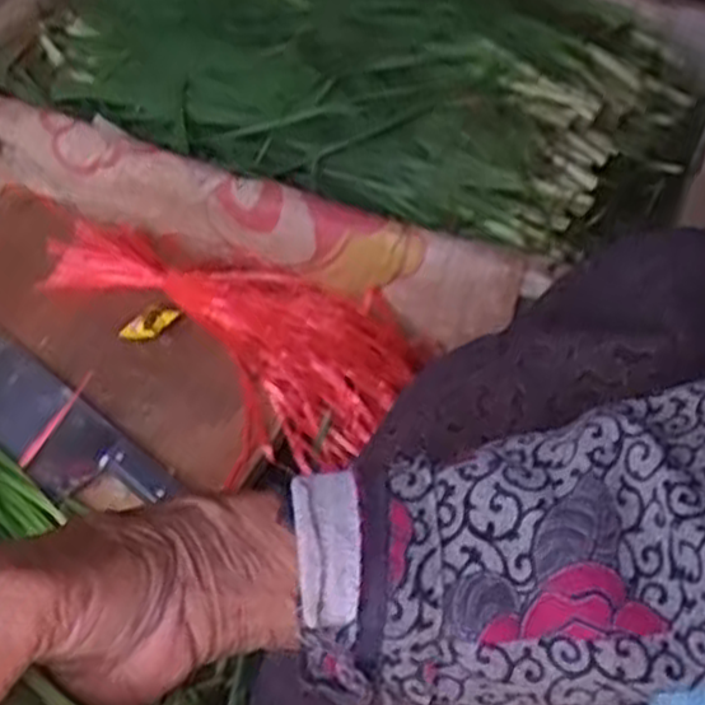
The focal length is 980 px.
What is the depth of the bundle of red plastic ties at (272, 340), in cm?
78.1
